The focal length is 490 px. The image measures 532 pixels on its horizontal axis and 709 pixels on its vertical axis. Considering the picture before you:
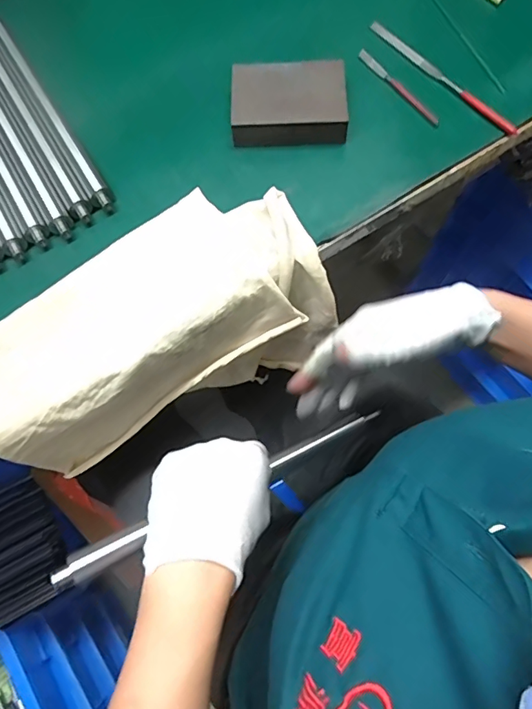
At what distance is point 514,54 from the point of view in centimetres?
44.1

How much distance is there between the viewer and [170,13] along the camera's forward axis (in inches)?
20.86

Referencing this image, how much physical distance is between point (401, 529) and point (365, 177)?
0.293m

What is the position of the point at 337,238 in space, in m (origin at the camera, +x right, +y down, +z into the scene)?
(0.057, -0.093, 0.390)

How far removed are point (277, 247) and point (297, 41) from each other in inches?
10.70

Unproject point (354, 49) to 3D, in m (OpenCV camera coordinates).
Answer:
(0.084, -0.292, 0.464)

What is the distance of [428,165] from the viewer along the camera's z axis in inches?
16.20

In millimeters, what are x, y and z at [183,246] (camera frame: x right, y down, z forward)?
(-66, -86, 384)

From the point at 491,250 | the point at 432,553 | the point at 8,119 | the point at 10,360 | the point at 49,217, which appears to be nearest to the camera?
the point at 432,553

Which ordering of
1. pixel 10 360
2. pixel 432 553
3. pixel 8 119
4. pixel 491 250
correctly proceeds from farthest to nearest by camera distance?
pixel 491 250 → pixel 8 119 → pixel 10 360 → pixel 432 553

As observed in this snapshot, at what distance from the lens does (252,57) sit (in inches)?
19.65

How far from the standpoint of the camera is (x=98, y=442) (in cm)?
41.0

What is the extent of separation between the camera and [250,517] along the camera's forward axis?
0.311m

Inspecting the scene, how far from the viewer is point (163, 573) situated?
10.85 inches

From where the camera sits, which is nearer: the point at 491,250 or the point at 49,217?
the point at 49,217

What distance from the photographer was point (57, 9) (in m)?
0.511

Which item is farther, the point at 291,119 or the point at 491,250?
the point at 491,250

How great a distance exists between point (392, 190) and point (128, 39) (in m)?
0.340

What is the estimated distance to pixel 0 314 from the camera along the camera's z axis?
16.07 inches

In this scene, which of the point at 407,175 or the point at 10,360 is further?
the point at 407,175

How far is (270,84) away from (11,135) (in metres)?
0.230

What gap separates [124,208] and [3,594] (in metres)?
0.859

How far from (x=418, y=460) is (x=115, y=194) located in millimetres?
329
